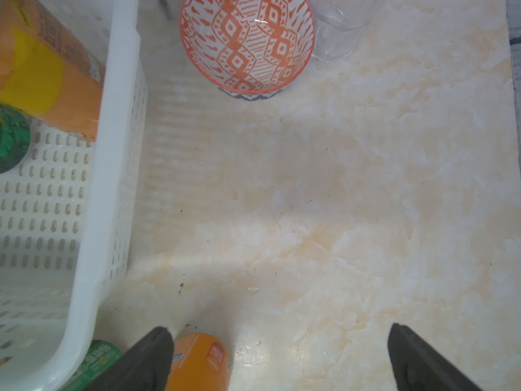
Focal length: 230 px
- Is the white basket @ (47,213)'s pixel x-coordinate less than half the image width?
- Yes
- If the gripper moves left in the camera's view, relative to the orange can @ (26,64) is it heading away from it or toward it?
- Toward it
